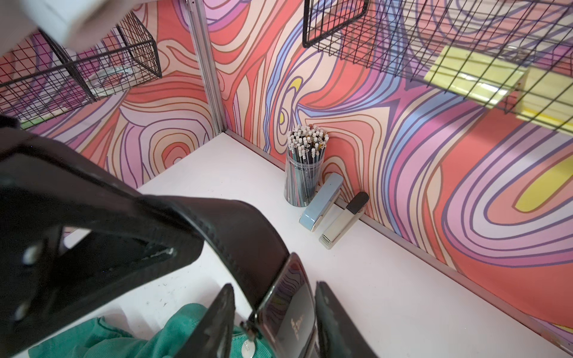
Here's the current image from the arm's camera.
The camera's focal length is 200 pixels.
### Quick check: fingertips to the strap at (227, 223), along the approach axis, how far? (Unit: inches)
0.7 inches

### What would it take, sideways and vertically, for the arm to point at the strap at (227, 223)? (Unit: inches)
left 1.0 inches, up 1.0 inches

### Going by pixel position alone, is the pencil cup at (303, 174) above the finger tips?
yes

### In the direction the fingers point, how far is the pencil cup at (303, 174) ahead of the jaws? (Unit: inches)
13.6 inches

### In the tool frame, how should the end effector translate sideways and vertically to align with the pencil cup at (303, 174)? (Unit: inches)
right 2.2 inches, down 4.2 inches

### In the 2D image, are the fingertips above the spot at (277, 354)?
yes

